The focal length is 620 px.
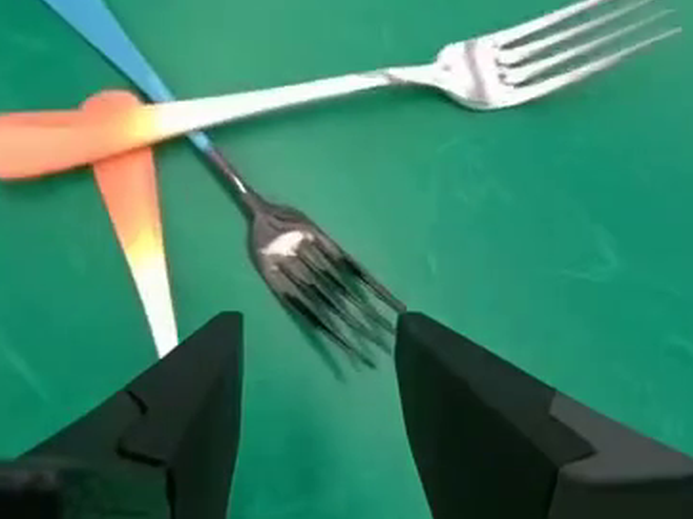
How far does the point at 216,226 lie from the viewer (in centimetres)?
18.0

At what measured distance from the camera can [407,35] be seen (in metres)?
0.21

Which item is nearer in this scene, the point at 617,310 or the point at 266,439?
the point at 266,439

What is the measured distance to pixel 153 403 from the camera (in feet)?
0.23

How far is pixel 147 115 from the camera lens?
17.8cm

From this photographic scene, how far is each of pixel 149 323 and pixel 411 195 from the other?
8.6 centimetres

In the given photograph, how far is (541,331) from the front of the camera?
189 mm

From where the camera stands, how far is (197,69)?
0.19 meters

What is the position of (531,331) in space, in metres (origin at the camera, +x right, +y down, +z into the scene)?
(0.052, 0.020, 0.188)

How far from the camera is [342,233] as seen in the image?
0.19 m

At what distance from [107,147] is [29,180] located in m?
0.03

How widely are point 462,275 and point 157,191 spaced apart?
0.09 m

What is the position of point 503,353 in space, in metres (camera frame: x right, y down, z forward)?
(0.044, 0.027, 0.185)

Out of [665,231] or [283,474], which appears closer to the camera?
[283,474]

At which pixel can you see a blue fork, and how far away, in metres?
(144,79), 0.185 metres

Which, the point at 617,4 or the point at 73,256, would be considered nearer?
the point at 73,256

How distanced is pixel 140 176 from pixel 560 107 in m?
0.14

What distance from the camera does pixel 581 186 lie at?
0.668ft
